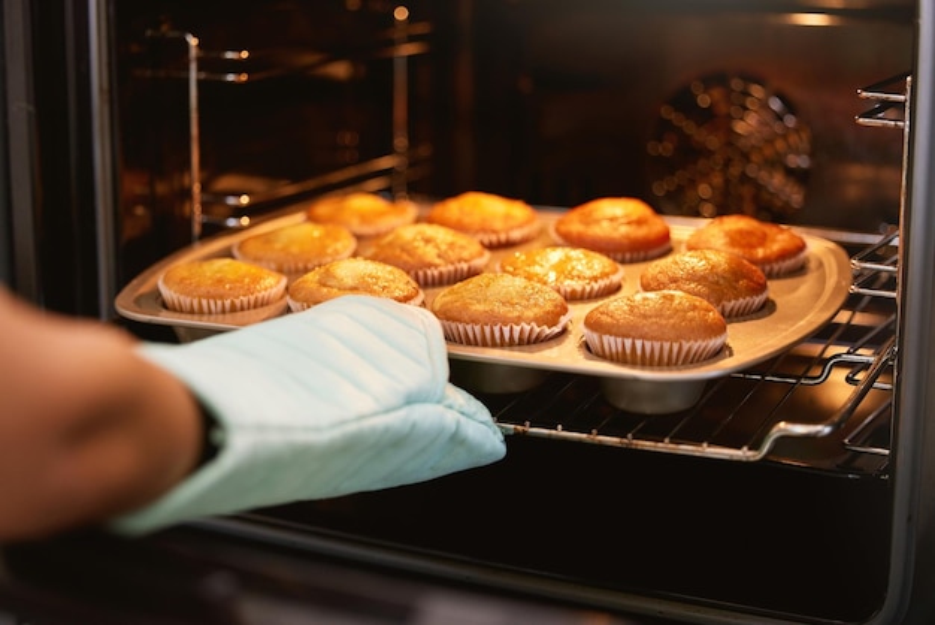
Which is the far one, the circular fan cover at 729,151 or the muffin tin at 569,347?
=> I think the circular fan cover.
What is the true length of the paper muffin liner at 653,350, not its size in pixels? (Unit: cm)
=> Estimated 7.0 cm.
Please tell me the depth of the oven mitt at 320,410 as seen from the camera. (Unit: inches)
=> It's 32.0 in away.
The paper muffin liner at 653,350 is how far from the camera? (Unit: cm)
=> It's 103.7 cm away.
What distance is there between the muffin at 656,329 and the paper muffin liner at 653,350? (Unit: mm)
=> Looks like 11 mm.
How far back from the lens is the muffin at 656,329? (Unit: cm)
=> About 103.7 cm.
